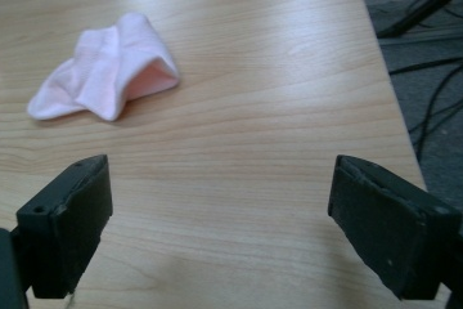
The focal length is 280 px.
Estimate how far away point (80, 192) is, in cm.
7.4
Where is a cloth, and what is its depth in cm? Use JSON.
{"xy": [121, 68], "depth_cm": 17.9}
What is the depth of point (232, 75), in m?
0.183
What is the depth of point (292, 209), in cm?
11.9
